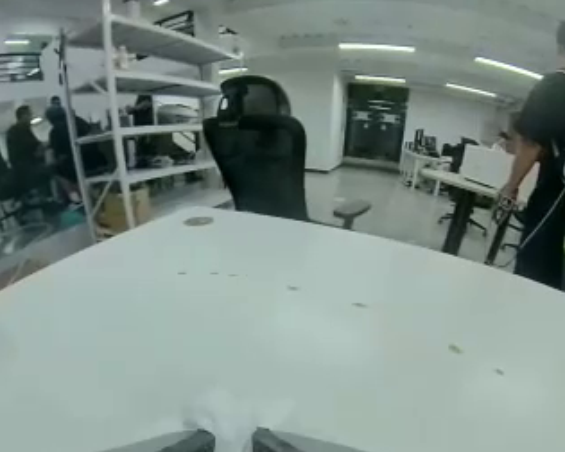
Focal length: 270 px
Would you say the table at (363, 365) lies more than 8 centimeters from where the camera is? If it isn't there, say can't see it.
Yes

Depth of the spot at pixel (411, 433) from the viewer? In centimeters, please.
13.6 centimeters

